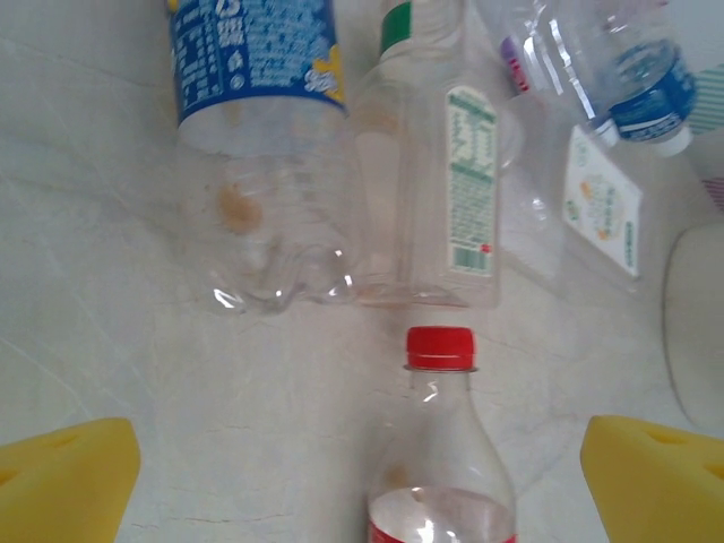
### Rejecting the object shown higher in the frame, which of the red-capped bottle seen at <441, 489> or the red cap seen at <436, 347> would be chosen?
The red-capped bottle

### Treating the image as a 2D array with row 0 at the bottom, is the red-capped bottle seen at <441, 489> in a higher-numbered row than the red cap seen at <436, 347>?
No

